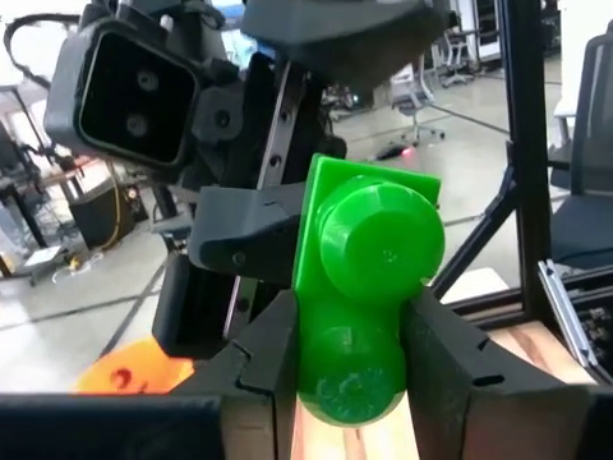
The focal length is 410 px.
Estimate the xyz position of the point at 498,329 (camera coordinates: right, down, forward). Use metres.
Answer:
(0.309, 0.159, 0.663)

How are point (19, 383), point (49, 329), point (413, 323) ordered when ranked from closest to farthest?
point (413, 323) → point (19, 383) → point (49, 329)

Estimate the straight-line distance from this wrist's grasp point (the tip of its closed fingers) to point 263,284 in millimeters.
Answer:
73

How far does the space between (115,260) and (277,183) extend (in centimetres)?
477.3

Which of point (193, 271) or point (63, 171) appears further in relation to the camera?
point (63, 171)

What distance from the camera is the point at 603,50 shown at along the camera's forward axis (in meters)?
1.565

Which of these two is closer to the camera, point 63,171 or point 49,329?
point 49,329

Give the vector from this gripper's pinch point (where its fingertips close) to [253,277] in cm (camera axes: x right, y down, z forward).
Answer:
(-3.0, -0.2, 4.5)

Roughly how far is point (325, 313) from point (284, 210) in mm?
45

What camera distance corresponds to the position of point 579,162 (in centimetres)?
172.3

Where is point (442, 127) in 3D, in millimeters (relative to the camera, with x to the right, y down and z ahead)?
(1884, -1426, 5743)

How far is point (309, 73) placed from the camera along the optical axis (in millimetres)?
172

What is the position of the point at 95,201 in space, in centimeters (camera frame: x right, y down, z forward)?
(-252.5, -34.3, 490.6)

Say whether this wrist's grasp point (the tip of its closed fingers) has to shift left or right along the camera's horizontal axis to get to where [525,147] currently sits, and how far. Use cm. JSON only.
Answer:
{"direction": "right", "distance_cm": 28.2}

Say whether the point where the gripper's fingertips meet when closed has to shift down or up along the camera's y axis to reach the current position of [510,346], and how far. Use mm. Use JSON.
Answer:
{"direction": "down", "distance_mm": 157}

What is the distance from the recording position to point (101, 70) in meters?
0.153

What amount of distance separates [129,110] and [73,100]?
2.0cm

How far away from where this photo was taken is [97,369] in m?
0.617

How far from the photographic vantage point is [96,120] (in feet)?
0.507

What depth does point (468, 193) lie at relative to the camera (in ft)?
12.047

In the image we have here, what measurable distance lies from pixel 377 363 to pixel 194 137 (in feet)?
0.422

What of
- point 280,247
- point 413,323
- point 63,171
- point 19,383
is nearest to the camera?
point 413,323

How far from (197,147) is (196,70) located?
0.108 ft

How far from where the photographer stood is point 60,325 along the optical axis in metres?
3.315

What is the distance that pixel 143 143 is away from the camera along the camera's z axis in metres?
0.169

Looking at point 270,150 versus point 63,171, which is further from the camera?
point 63,171

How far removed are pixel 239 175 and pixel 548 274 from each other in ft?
1.937
